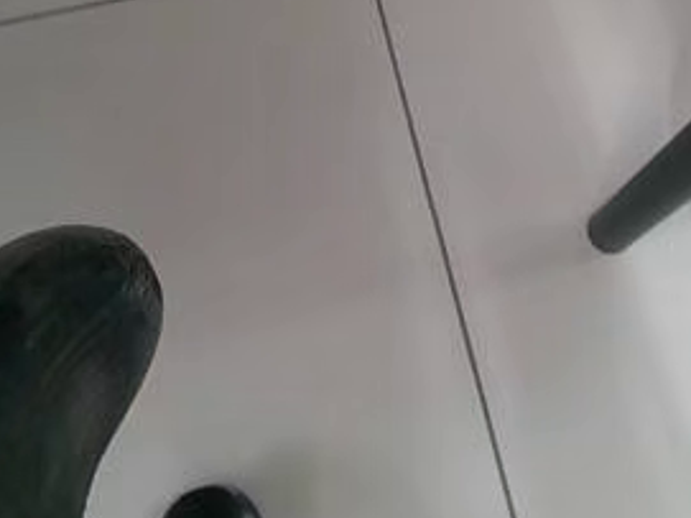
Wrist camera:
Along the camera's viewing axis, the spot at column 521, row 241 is 67.1 centimetres out.
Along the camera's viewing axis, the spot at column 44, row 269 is 8.4 centimetres out.
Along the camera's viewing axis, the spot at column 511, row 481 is 63.9 centimetres out.
